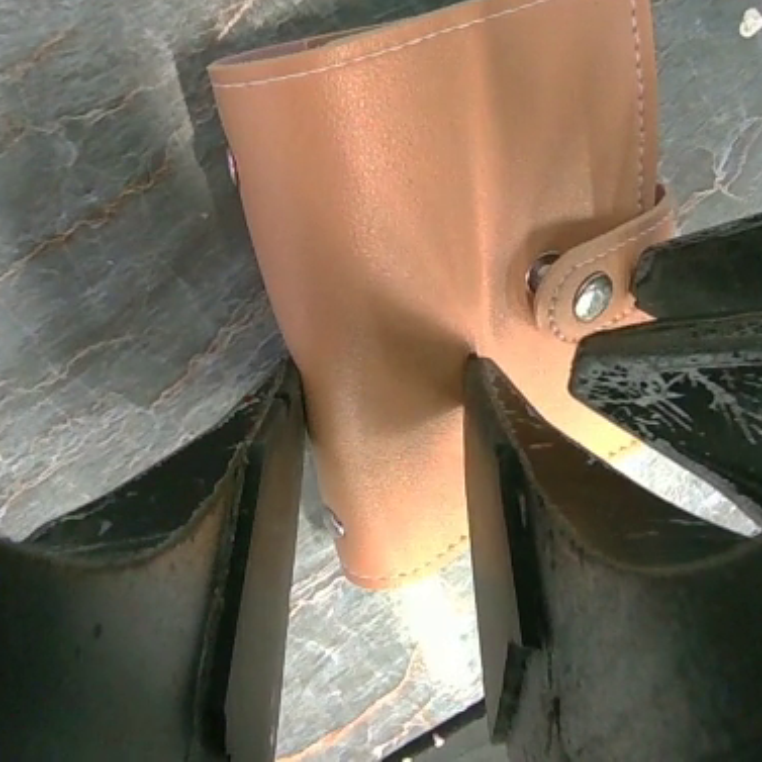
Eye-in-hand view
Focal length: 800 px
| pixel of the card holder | (433, 217) |
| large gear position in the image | no large gear visible |
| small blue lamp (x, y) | small blue lamp not found |
